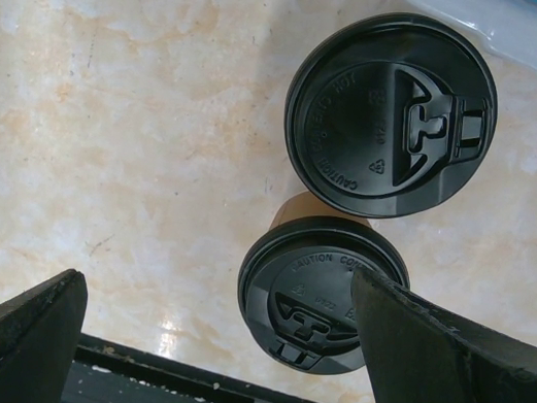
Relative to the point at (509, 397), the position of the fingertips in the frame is higher.
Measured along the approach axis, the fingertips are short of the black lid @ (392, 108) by 7.2 cm.
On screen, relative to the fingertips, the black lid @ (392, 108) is higher.
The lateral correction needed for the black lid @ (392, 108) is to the right.
